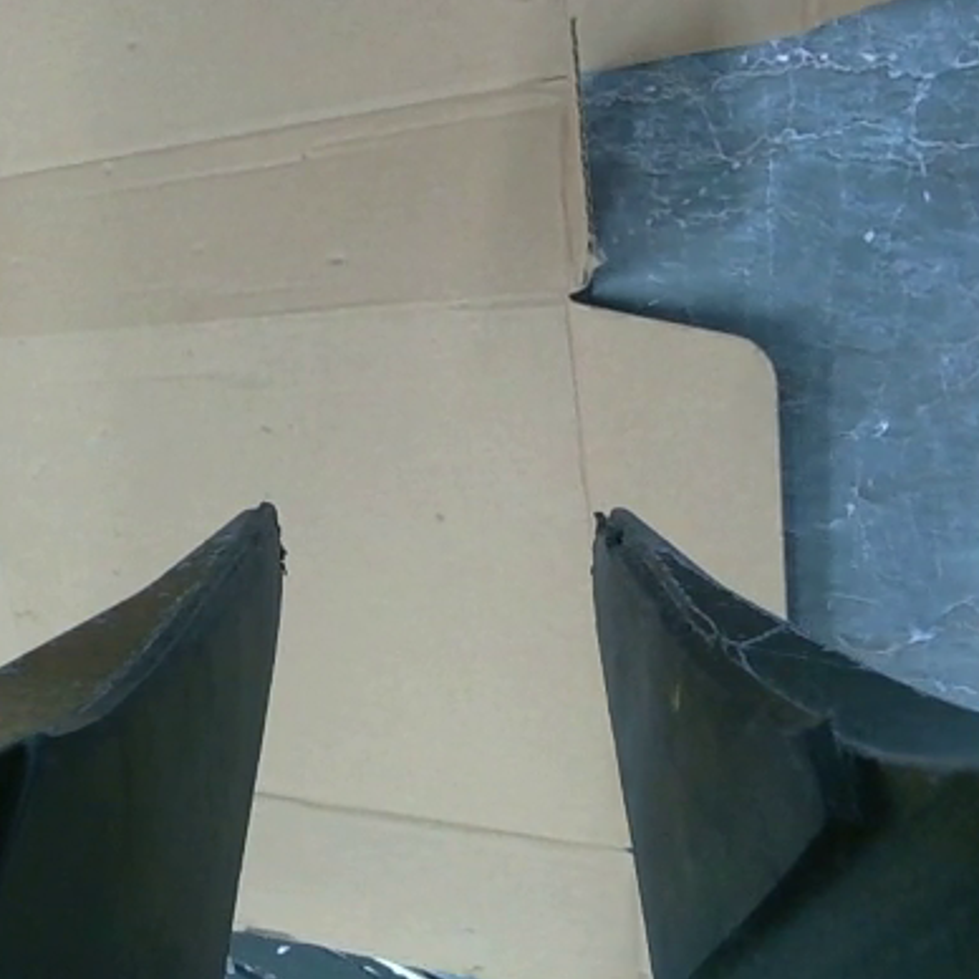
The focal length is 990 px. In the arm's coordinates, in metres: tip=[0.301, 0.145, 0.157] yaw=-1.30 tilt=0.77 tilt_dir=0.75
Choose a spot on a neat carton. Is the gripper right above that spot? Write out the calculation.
Neat carton: at (208, 89)
Where the gripper would land: (645, 379)
Offset right in the image ≈ -0.144 m
Offset up in the image ≈ 0.084 m
Image right, in the arm's axes = (cos(yaw), sin(yaw)) = (cos(-1.30), sin(-1.30)) = (0.267, -0.964)
Image up, in the arm's axes = (-sin(yaw), cos(yaw)) = (0.964, 0.267)
Move = offset right × image right + offset up × image up = -0.144 × (0.267, -0.964) + 0.084 × (0.964, 0.267) = (0.043, 0.161) m
Goal = tip + move = (0.301, 0.145) + (0.043, 0.161) = (0.344, 0.306) m
Length of the move = √(0.043² + 0.161²) = 0.167 m
Lined up (within 0.02 m)? 0.167 ≥ 0.02, so no
